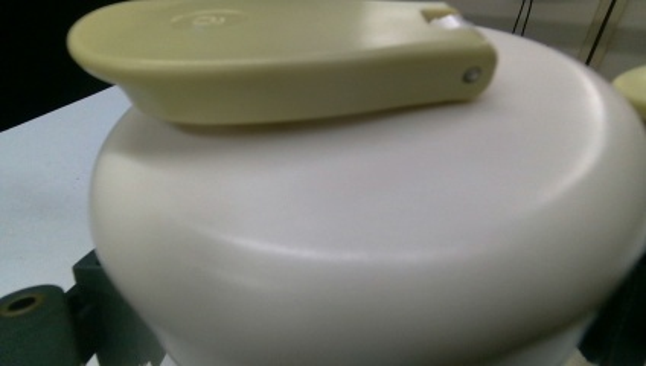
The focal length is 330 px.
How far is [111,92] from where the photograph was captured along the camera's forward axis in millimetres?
374

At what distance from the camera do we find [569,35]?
109.6 centimetres

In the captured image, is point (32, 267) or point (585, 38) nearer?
point (32, 267)

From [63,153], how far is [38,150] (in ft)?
0.10

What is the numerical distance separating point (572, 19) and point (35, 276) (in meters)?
1.43

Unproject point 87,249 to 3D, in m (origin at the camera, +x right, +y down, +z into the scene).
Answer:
(-0.134, 0.038, 0.188)

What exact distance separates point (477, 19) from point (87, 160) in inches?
52.60

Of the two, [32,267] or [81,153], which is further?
[81,153]

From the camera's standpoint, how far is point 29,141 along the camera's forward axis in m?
0.30

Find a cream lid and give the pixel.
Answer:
[313,89]

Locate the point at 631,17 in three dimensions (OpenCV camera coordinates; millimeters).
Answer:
(928, -495, 994)

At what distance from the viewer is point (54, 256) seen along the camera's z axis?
0.611 feet

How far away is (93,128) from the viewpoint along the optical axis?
30.6 cm

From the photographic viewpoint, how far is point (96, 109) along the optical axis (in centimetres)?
34.0

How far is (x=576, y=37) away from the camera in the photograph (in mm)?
1089

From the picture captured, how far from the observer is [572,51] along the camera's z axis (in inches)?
44.03

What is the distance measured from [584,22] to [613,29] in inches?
3.26

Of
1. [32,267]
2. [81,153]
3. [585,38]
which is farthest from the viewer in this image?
[585,38]

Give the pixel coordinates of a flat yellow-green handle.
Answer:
(290, 61)
